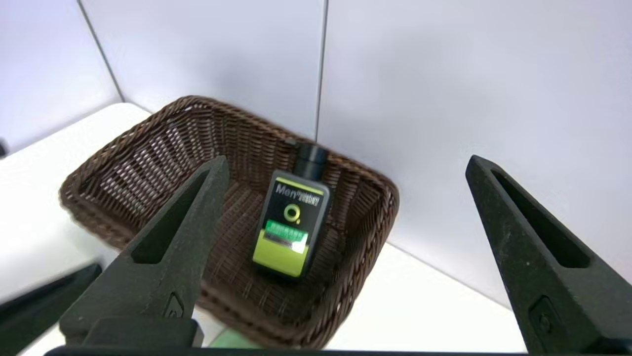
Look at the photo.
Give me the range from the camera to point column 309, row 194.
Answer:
12.5 inches
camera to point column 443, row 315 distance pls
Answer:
13.7 inches
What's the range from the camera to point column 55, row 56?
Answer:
18.0 inches
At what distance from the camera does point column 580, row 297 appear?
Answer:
2.6 inches
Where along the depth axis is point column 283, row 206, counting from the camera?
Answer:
12.7 inches
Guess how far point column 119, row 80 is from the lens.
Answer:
21.3 inches
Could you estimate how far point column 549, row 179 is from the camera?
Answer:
9.5 inches
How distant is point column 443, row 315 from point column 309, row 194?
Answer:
7.9 inches
